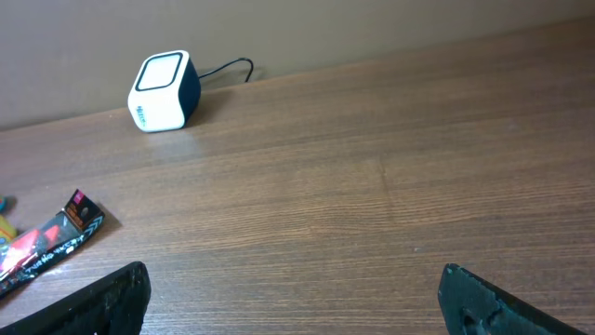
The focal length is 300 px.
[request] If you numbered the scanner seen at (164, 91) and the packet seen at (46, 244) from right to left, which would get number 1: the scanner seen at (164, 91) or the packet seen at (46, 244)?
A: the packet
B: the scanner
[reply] B: the scanner
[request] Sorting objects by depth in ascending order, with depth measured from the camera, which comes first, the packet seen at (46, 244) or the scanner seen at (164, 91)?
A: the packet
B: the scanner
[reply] A: the packet
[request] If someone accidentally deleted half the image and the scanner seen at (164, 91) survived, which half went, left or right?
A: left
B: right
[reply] B: right
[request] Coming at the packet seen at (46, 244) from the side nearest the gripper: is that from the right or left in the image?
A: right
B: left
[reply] A: right
